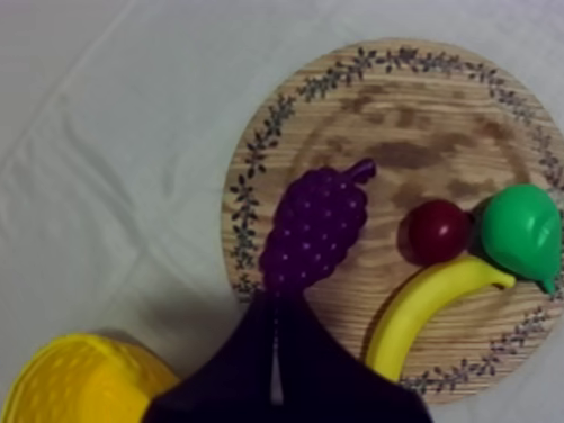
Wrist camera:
The distance between the lens and the yellow basket at pixel (83, 381) is 38.5 centimeters.
From the lens, the surface at (288, 210) is about 33.8 centimeters away.
From the lens, the surface at (170, 141) is about 41.6 centimeters away.
